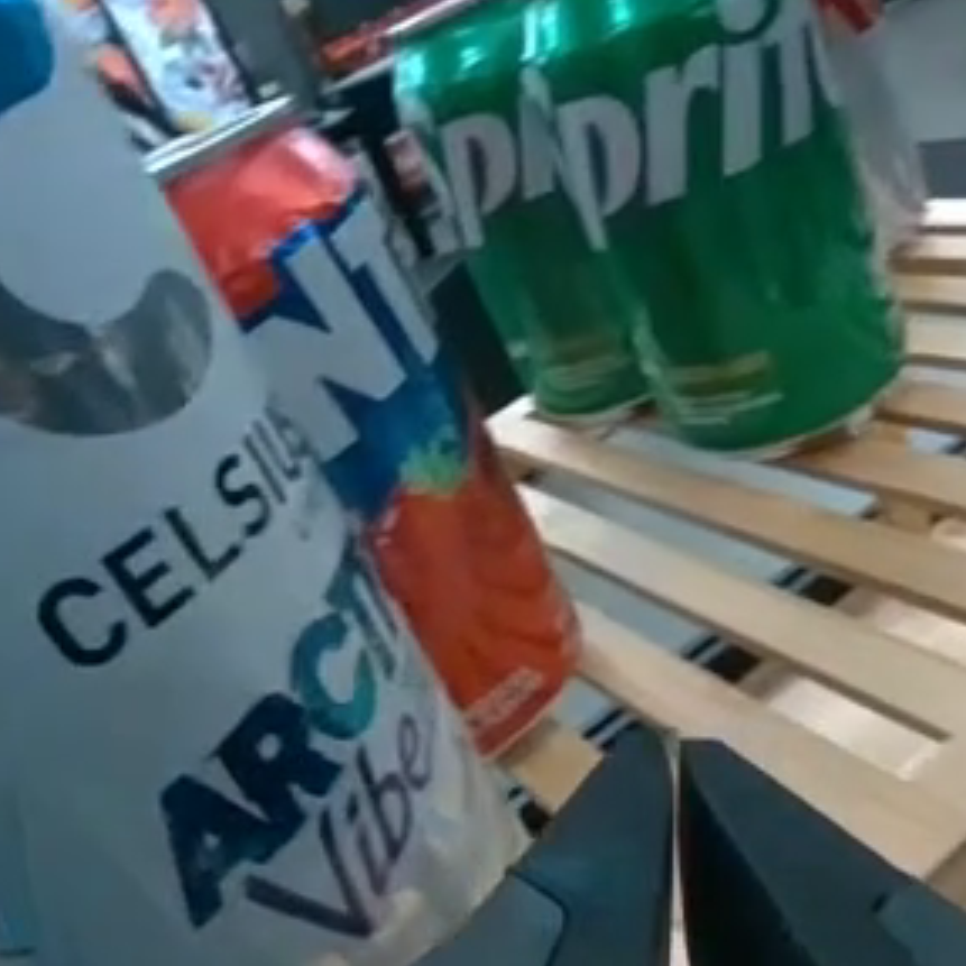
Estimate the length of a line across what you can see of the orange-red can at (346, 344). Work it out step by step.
Physical size: about 11.5 cm
Edges: (232, 124), (540, 716)
Size in the image = sqrt((540 - 232)^2 + (716 - 124)^2) = 667 px
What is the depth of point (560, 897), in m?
0.071
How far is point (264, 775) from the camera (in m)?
0.094
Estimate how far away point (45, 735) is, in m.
0.084
